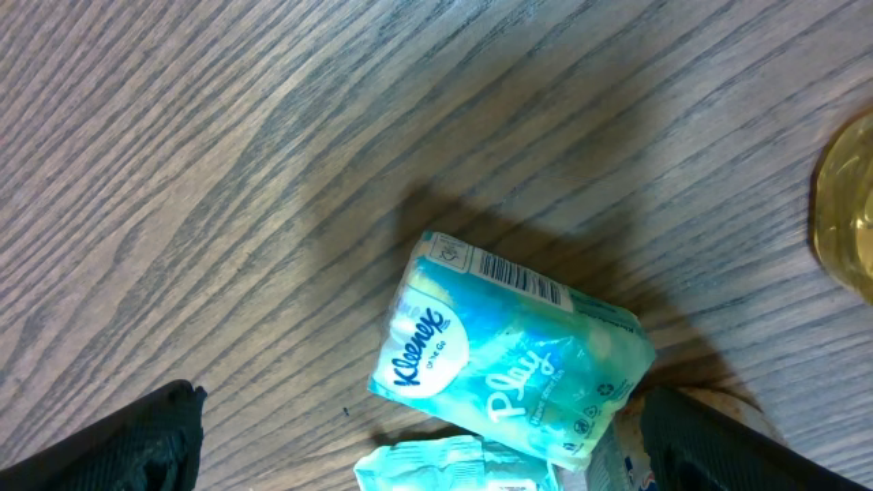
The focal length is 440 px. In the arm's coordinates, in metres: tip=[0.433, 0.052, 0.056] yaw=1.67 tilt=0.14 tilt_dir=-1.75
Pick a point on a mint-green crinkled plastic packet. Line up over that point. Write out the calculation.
Mint-green crinkled plastic packet: at (513, 356)
Where the gripper would land: (448, 320)
Offset right in the image ≈ 0.019 m
Offset up in the image ≈ -0.010 m
Image right, in the arm's axes = (cos(yaw), sin(yaw)) = (cos(1.67), sin(1.67)) = (-0.099, 0.995)
Image up, in the arm's axes = (-sin(yaw), cos(yaw)) = (-0.995, -0.099)
Move = offset right × image right + offset up × image up = 0.019 × (-0.099, 0.995) + (-0.010) × (-0.995, -0.099) = (0.008, 0.020) m
New position = tip + move = (0.433, 0.052) + (0.008, 0.020) = (0.441, 0.072) m
Length of the move = √(0.008² + 0.020²) = 0.022 m
Already lined up (within 0.02 m)? 0.022 ≥ 0.02, so no
